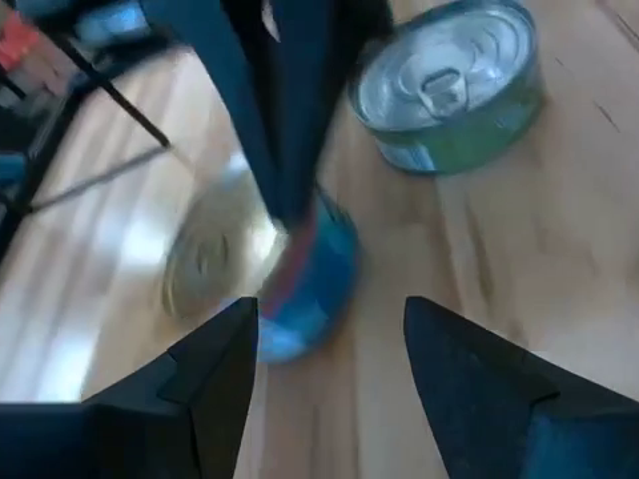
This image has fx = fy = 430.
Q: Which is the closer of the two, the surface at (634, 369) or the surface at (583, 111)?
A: the surface at (634, 369)
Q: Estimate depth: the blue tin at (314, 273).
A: 16.2 centimeters
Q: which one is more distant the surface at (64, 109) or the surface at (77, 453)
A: the surface at (64, 109)
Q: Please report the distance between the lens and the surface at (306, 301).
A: 16.4 centimeters
